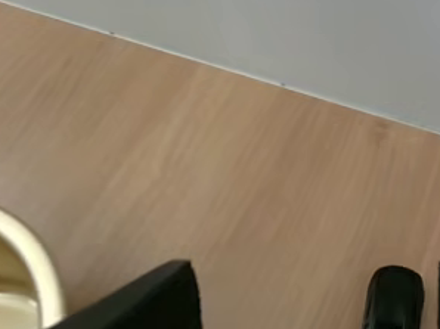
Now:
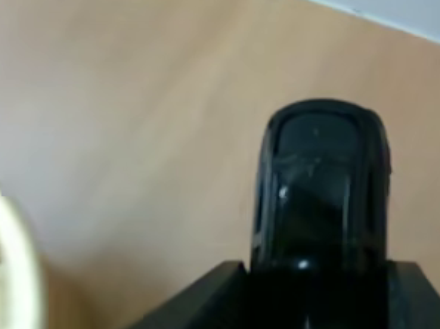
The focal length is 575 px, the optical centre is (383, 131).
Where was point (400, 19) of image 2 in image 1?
[316, 90]
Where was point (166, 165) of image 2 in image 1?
[132, 207]
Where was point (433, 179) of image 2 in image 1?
[344, 205]
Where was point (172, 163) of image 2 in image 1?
[137, 204]
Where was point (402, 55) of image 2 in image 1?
[318, 116]
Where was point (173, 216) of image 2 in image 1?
[141, 245]
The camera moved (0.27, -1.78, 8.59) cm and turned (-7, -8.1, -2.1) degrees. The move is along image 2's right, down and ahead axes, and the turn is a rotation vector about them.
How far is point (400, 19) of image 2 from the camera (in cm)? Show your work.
In image 1: (316, 90)
Lens distortion: small
Corrected for the turn = (316, 90) rotated by (7, 8.1, 2.1) degrees = (400, 18)
Shift in y = 18 - 19 = -1 px, too small to triangulate
Depth by eye ~ 27.5 cm
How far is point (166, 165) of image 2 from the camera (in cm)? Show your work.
In image 1: (132, 207)
Lens distortion: small
Corrected for the turn = (132, 207) rotated by (7, 8.1, 2.1) degrees = (224, 127)
Shift in x = 224 - 166 = 58 px
Pixels from centre = 224 - 383 = -159 px
Depth = (focal length * move right - pixels from centre * move ahead) / shift = (575 * 0.27 - (-159) * 8.59) / 58 = (155.25 - (-1365.81)) / 58 = 1521.06 / 58 = 26.2 cm
